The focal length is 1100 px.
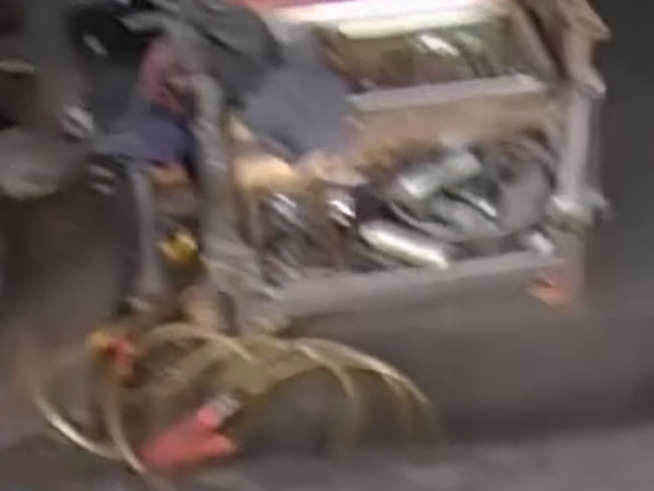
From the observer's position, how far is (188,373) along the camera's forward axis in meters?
1.68

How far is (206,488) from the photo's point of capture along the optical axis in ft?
4.27

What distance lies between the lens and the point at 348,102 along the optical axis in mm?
1609

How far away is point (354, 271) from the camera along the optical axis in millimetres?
1762

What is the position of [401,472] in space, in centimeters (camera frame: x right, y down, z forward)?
(8.9, 27.1, 131.0)

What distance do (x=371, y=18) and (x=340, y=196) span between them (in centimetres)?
29.7

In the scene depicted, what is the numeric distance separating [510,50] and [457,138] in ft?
0.54

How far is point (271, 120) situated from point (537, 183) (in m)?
0.45

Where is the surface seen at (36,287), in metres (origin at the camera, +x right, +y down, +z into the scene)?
(-0.560, 0.081, 2.170)

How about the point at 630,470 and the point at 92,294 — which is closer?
the point at 630,470

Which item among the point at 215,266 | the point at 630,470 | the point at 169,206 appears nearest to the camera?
the point at 630,470

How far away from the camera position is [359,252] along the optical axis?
70.43 inches

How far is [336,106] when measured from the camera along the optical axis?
1577 millimetres

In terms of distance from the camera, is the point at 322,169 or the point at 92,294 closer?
the point at 322,169

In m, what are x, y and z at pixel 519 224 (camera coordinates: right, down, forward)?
(0.306, -0.034, 1.730)

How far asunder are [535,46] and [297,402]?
0.67m

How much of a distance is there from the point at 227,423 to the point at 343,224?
39.2 centimetres

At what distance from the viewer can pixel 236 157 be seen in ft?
6.17

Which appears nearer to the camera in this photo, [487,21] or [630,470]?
[630,470]

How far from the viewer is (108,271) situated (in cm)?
224.9

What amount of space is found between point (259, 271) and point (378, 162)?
31.7 centimetres

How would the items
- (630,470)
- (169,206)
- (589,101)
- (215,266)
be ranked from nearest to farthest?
(630,470), (589,101), (215,266), (169,206)

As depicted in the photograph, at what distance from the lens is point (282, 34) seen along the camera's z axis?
164.2cm
